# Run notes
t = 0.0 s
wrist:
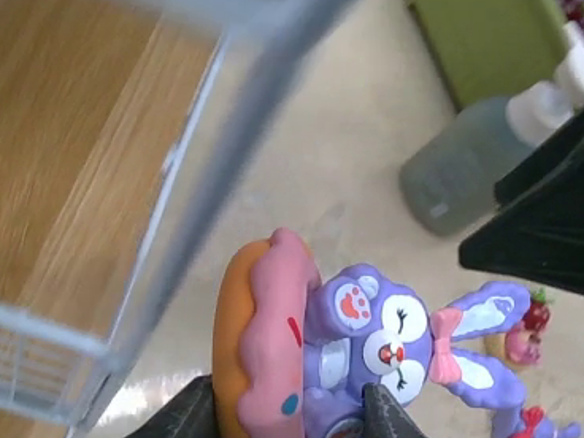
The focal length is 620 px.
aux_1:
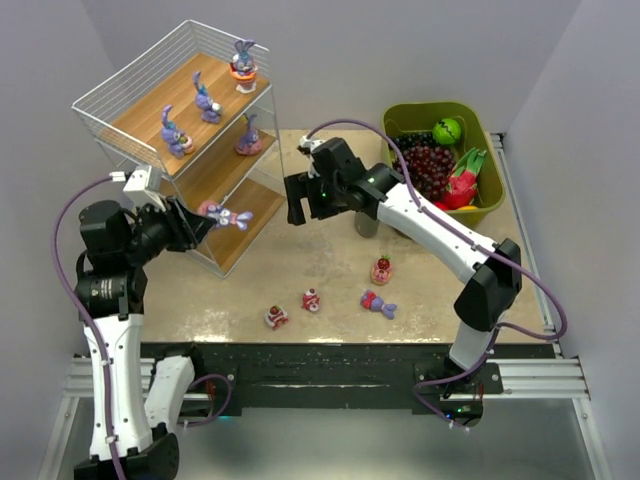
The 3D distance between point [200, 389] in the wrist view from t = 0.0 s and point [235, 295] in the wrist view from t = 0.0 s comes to 0.021 m.
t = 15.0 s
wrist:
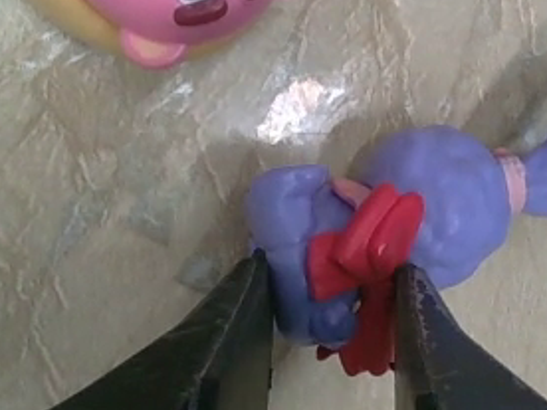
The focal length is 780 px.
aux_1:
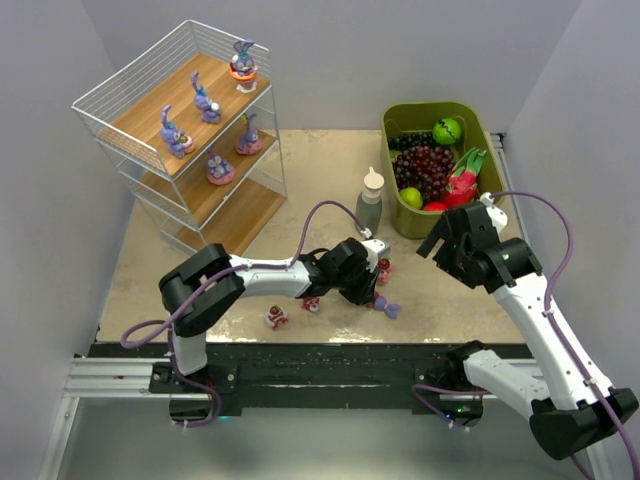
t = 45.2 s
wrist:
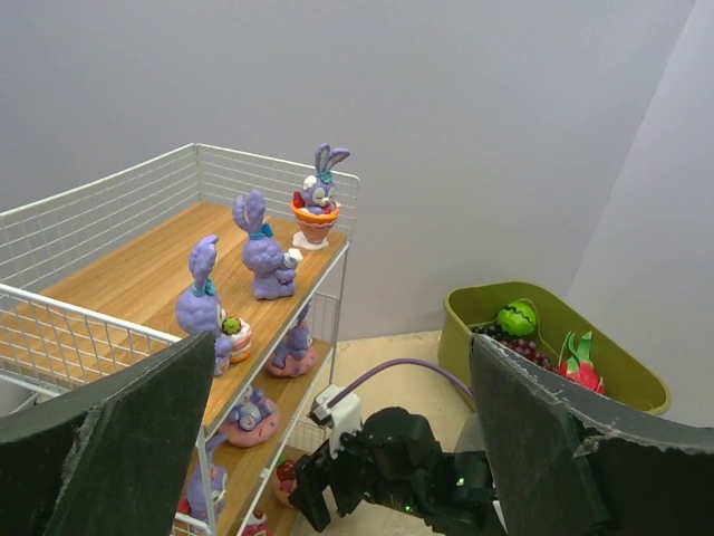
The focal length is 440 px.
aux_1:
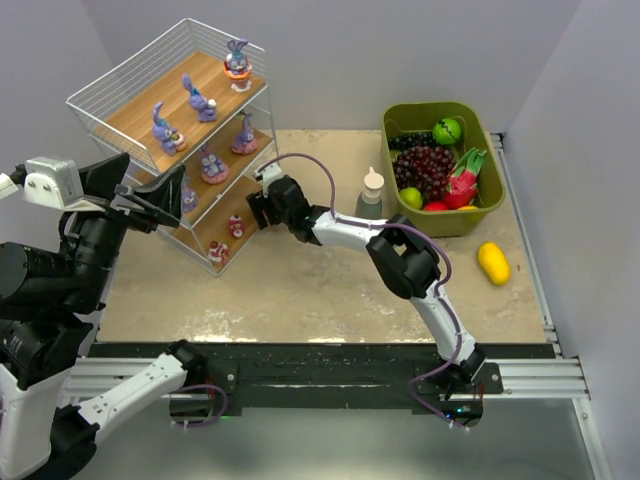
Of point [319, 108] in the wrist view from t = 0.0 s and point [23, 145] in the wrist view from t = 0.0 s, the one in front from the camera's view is point [23, 145] in the wrist view from t = 0.0 s.
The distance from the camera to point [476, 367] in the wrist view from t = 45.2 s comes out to 0.138 m.
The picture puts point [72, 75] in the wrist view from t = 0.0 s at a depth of 0.220 m.
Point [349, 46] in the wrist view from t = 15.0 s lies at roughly 0.164 m from the camera.
